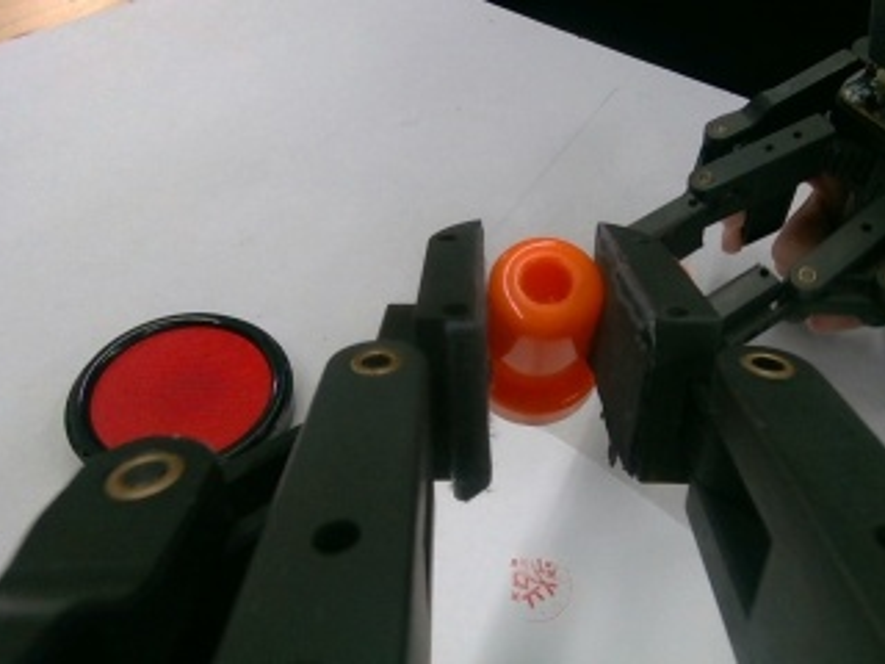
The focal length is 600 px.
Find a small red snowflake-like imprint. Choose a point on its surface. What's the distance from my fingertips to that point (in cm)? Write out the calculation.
Where the fingertips would meet: pixel (524, 306), depth ~ 10.8 cm
Small red snowflake-like imprint: pixel (540, 582), depth ~ 19.0 cm
Ahead = object depth - fingertip depth = 19.0 - 10.8 = 8.2 cm
Right of the fingertips ~ 0.9 cm
Down from the fingertips ~ 8.4 cm
Straight-line distance = sqrt(ahead**2 + right**2 + down**2) = sqrt(8.2**2 + 0.9**2 + 8.4**2) = 11.8 cm
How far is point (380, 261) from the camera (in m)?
0.270
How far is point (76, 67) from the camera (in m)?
0.325
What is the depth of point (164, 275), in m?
0.244
